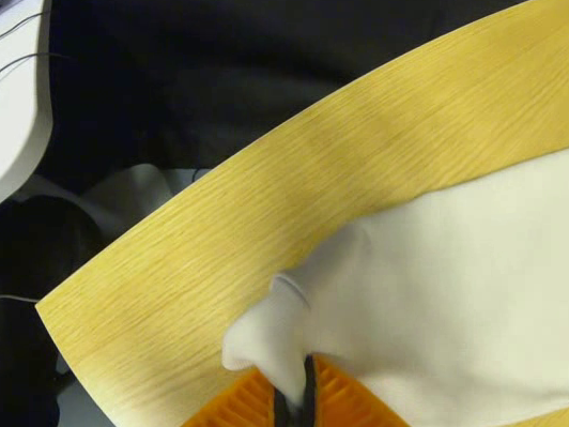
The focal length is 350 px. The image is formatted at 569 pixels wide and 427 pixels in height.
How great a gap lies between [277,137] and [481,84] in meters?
0.141

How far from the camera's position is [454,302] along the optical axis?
147 millimetres

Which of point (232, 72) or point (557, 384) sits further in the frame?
point (232, 72)

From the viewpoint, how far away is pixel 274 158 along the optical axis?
0.570ft

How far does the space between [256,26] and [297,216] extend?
23.92 inches

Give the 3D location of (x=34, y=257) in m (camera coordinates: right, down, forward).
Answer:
(-0.344, 0.064, 0.376)

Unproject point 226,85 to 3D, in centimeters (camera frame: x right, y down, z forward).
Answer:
(-14.2, -35.0, 76.3)

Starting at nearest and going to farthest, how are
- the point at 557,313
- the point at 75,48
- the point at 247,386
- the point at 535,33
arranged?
1. the point at 247,386
2. the point at 557,313
3. the point at 535,33
4. the point at 75,48

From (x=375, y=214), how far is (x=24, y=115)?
0.795 ft

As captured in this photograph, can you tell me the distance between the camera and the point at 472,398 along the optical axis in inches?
5.22

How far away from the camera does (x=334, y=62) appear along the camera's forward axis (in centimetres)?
71.0

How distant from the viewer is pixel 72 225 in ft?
1.516

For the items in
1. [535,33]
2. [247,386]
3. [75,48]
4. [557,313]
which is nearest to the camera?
[247,386]

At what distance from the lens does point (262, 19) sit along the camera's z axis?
0.575 meters

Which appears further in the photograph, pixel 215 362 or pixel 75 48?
pixel 75 48

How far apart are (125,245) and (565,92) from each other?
1.072 ft

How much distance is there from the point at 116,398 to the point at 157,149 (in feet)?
3.052

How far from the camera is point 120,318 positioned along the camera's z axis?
0.509 feet

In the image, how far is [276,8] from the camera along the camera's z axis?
0.548 metres

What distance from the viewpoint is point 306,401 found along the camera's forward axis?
0.101 metres

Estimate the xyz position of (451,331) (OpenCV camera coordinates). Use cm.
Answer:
(8.1, 6.5, 14.3)

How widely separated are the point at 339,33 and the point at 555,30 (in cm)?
49.2

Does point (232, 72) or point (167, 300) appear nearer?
point (167, 300)
